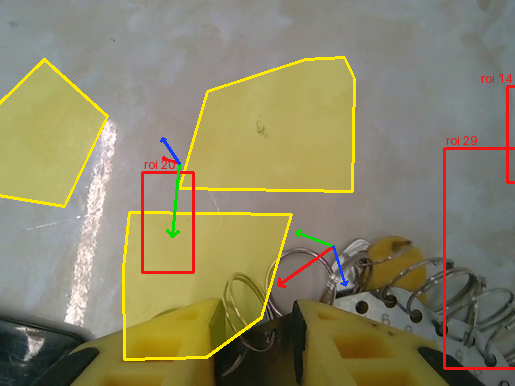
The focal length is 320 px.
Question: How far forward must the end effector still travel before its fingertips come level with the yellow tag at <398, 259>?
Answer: About 18 mm.

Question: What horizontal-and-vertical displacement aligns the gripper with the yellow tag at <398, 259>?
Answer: Right by 47 mm, then up by 6 mm.

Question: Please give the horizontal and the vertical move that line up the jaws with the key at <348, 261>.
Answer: Right by 30 mm, then up by 6 mm.

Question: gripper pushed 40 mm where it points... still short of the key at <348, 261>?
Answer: No.

